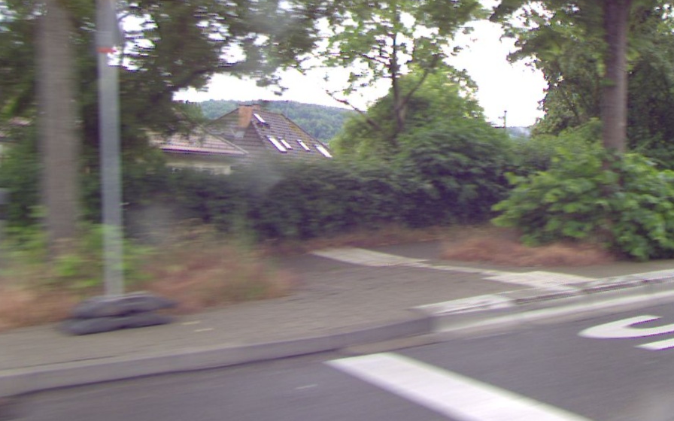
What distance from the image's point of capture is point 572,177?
1020 cm

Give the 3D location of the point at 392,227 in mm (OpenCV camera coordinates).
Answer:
(997, 275, 13278)

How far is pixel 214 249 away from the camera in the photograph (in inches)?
319

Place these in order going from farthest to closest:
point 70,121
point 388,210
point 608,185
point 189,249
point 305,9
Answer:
point 388,210 > point 305,9 > point 608,185 > point 189,249 > point 70,121

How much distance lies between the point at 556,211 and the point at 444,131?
14.1 feet

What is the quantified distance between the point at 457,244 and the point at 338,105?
10.1 m

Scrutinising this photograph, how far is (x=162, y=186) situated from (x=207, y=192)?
0.70 m

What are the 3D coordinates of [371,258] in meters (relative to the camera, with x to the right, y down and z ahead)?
(0.48, 0.62, 10.30)

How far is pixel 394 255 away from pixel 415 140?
4790 mm

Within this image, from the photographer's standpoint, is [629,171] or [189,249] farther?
[629,171]

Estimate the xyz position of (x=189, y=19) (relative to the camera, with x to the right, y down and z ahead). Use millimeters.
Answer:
(-2323, -2890, 11569)

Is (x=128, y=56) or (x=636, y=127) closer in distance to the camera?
(x=128, y=56)

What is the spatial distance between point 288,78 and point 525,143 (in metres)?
6.42

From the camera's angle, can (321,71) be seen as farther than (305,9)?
Yes

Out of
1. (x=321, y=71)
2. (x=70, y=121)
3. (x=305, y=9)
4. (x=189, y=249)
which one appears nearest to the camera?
(x=70, y=121)

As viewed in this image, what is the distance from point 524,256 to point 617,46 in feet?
11.4

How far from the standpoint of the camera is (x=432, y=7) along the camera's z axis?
1309 centimetres

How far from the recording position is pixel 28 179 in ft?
34.1

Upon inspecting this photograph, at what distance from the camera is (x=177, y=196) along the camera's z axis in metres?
11.3

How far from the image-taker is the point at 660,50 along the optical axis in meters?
17.6

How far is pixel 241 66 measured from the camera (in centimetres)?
1262

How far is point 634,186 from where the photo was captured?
34.4ft

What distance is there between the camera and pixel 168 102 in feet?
43.9
